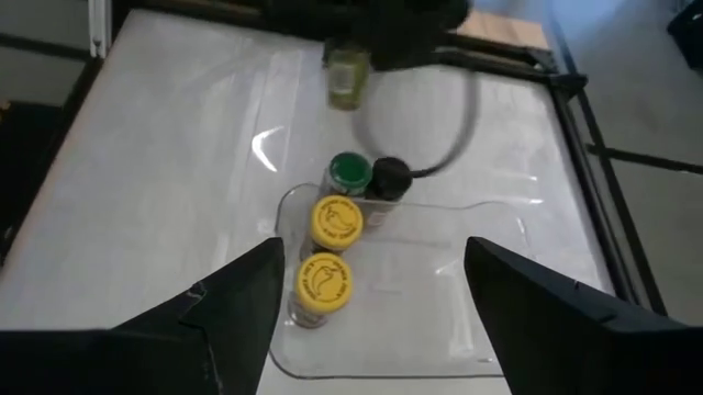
How much should the hand move in the plane perpendicular to the gripper's axis to point right at the yellow lid at x=323, y=281? (in m)
left: 0.032; down: 0.114
What's the left-right, up-down, front-back correction to get the jaws on the tray at x=406, y=333? (in m)
right: 0.054; down: 0.230; forward: 0.230
Give the along-axis distance from the fingertip plane to the yellow lid at x=323, y=281. (in m)
0.159
Along the approach direction, how far must the gripper still advance to reach the green-lidded jar at x=347, y=171? (in m)
0.250
For the green-lidded jar at x=347, y=171, what's the left/right correction for the gripper? (in m)
left: 0.013
